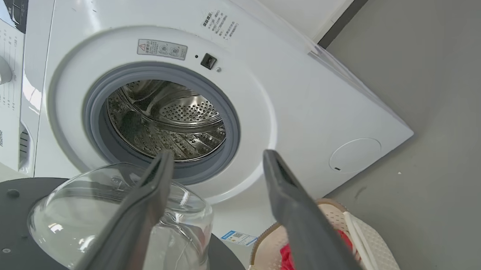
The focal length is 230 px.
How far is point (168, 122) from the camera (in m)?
0.955
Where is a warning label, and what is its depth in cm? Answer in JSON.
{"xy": [151, 47], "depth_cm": 38.7}
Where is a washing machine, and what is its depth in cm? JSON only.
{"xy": [143, 66], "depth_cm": 41.1}
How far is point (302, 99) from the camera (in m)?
0.423
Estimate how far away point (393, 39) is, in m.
0.656
